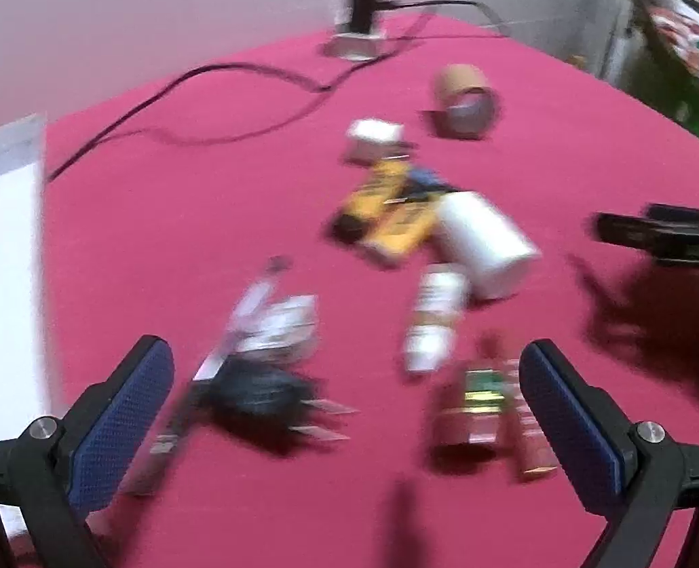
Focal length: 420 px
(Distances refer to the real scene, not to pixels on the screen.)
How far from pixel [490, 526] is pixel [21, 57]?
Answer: 47.8 cm
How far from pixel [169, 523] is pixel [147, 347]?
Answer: 9.2 cm
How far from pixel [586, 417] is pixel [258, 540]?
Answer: 12.9 cm
